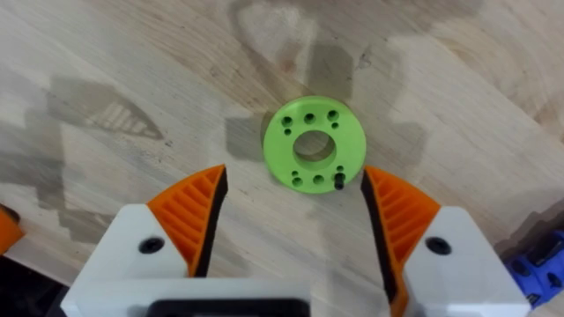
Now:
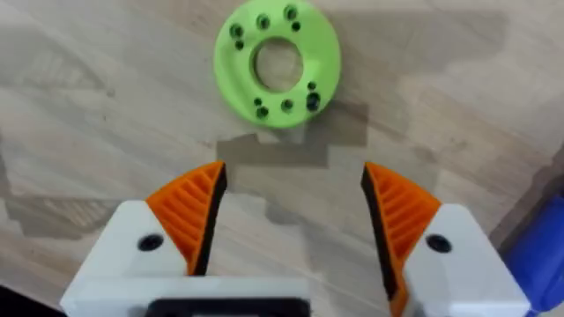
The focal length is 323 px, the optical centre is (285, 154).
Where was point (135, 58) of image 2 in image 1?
[194, 120]
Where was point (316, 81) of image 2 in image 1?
[344, 165]
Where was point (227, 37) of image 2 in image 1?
[279, 124]
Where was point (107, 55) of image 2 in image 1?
[171, 114]
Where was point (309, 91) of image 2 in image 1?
[337, 171]
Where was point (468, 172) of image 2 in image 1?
hidden
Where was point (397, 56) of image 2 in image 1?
[408, 150]
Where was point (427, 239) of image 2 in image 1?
on the gripper
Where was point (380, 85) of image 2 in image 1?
[390, 168]
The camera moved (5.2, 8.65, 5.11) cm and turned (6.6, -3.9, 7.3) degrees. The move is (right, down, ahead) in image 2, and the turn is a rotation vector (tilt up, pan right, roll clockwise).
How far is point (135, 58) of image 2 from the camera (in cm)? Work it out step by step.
In image 1: (194, 120)
Lens distortion: small
Without the rotation = (194, 120) rotated by (-6.6, 3.9, -7.3) degrees = (216, 168)
Shift in y = 168 − 58 = 110 px
Pixels from centre = 168 − 154 = 14 px
Depth = (focal length × move down − pixels from centre × move ahead) ÷ shift = (323 × 8.65 − 14 × 5.11) ÷ 110 = (2793.95 − 71.54) ÷ 110 = 2722.41 ÷ 110 = 24.7 cm
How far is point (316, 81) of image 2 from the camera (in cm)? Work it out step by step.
In image 1: (344, 165)
Lens distortion: small
Without the rotation = (344, 165) rotated by (-6.6, 3.9, -7.3) degrees = (371, 194)
Shift in y = 194 − 81 = 113 px
Pixels from centre = 194 − 154 = 40 px
Depth = (focal length × move down − pixels from centre × move ahead) ÷ shift = (323 × 8.65 − 40 × 5.11) ÷ 113 = (2793.95 − 204.4) ÷ 113 = 2589.55 ÷ 113 = 22.9 cm
